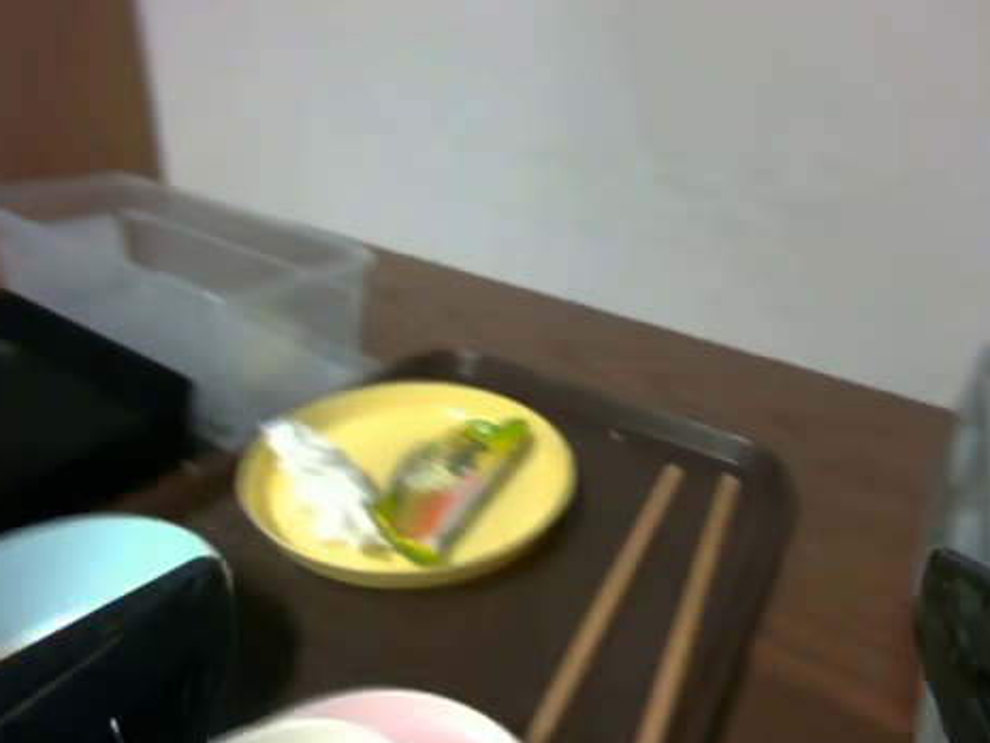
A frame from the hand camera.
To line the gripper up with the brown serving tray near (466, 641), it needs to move 4 centimeters to the left.
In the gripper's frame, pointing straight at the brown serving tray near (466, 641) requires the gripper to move down.
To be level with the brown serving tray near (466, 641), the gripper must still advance 16 centimeters.
